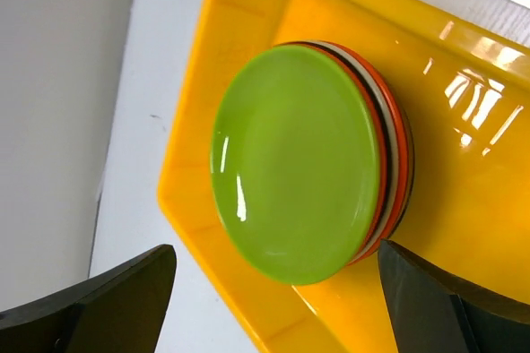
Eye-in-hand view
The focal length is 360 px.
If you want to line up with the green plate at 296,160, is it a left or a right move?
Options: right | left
right
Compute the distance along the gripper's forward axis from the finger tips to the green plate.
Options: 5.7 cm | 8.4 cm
8.4 cm
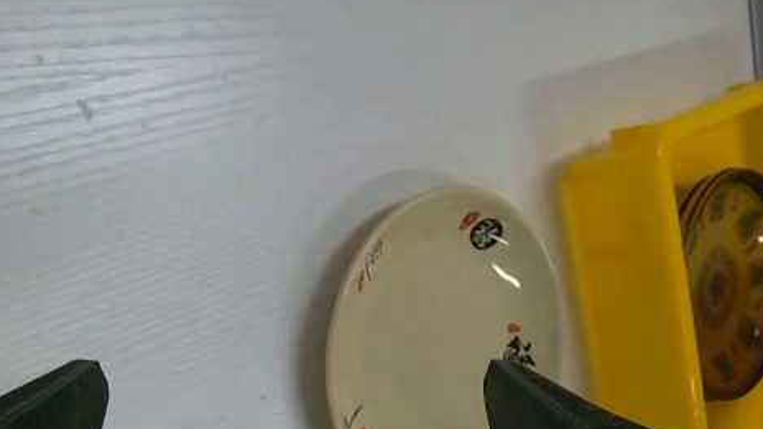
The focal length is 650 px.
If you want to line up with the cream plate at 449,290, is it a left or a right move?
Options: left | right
right
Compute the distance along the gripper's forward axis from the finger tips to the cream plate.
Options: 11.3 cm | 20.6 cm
11.3 cm
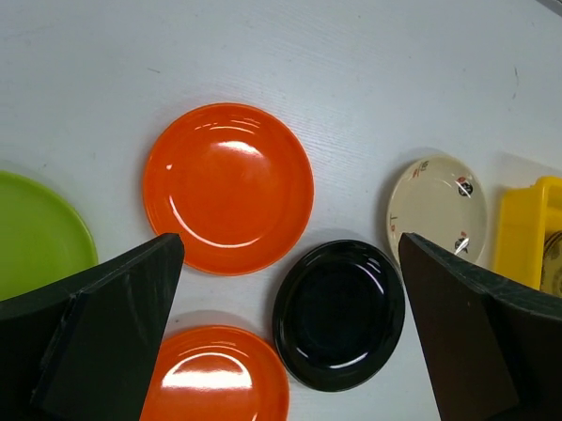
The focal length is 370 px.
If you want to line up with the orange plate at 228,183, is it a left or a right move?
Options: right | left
left
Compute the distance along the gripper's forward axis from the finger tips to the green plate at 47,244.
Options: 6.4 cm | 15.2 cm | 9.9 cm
6.4 cm
